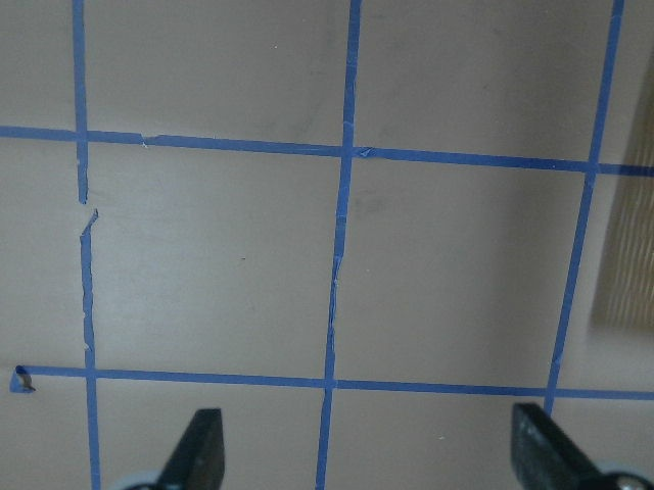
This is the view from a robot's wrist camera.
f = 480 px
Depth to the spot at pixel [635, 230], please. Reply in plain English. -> The camera is separated from the spot at pixel [635, 230] by 0.469 m.
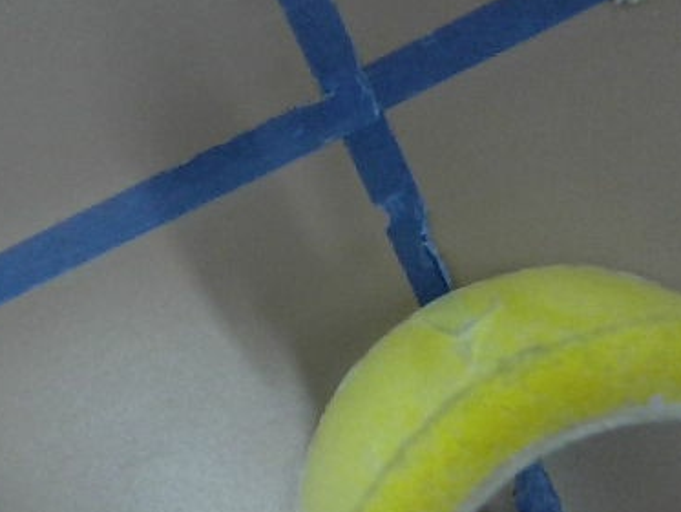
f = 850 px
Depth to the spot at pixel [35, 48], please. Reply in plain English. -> The camera is separated from the spot at pixel [35, 48] by 0.177 m.
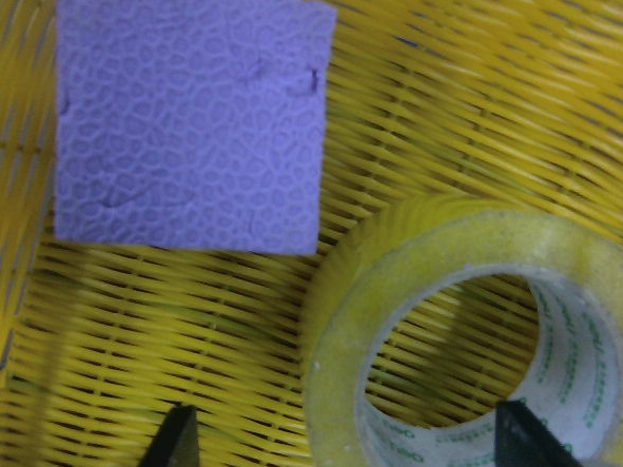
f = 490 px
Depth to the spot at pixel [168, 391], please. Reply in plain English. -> The camera is separated from the spot at pixel [168, 391] by 0.189 m.
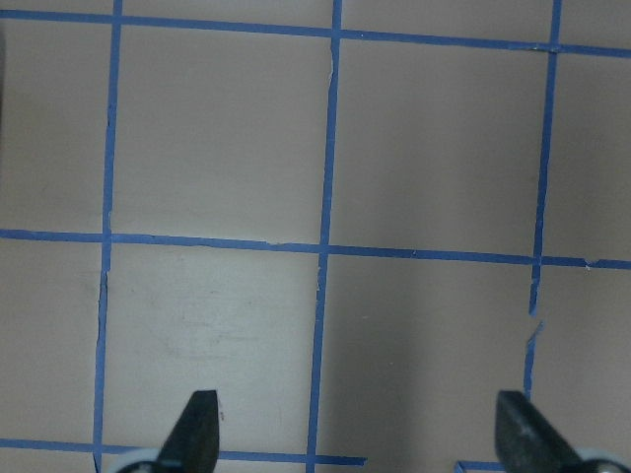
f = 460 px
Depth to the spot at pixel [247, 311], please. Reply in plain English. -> The camera is separated from the spot at pixel [247, 311] by 0.507 m.
